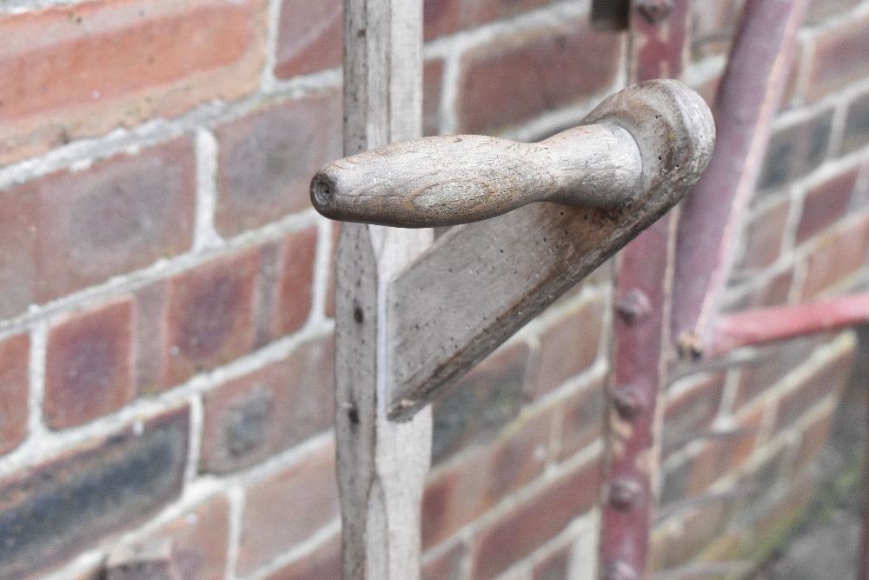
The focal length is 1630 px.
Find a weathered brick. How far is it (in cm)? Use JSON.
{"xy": [534, 75], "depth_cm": 141.0}
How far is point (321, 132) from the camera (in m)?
1.236
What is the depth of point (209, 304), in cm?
121.0
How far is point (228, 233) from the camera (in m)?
1.204
